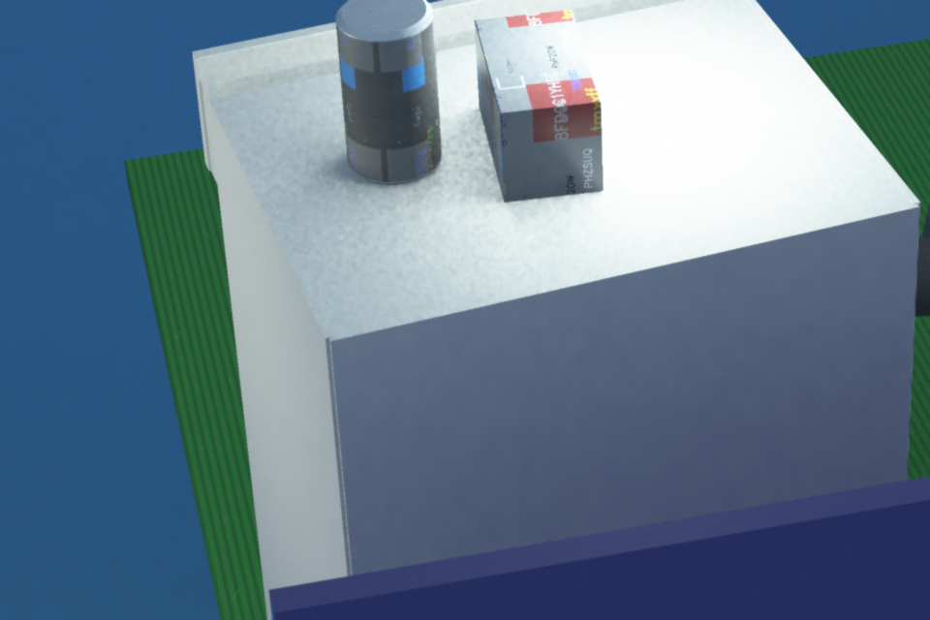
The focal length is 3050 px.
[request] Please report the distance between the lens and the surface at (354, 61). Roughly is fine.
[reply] 2.0 meters
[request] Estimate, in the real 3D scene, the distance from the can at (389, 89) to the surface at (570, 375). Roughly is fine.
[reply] 0.2 meters
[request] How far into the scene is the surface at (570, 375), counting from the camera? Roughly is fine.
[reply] 2.0 meters
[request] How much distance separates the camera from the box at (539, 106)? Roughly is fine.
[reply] 2.0 meters
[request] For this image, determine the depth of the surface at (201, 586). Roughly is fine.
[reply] 3.6 meters
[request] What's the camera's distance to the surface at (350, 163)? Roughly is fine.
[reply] 2.1 meters
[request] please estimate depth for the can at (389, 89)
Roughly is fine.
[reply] 2.1 meters
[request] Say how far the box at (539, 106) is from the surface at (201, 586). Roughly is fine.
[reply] 1.7 meters
